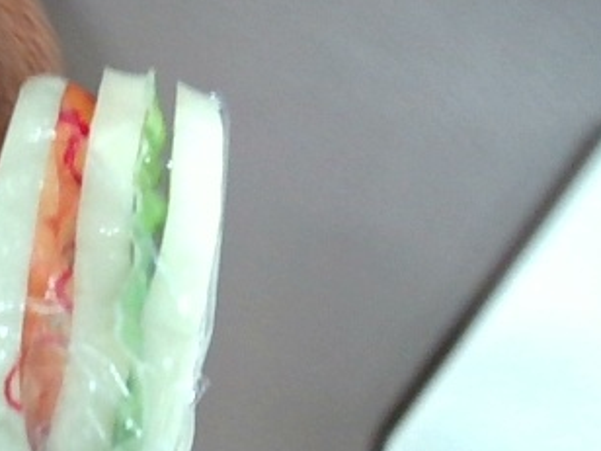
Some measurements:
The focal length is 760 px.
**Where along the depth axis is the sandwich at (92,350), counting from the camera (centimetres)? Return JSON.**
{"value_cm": 12.0}

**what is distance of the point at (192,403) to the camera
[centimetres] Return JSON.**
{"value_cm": 12.5}

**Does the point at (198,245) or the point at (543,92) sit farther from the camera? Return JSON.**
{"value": "point at (543,92)"}

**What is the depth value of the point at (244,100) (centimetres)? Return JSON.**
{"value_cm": 40.0}

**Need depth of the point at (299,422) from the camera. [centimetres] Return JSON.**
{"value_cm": 44.7}

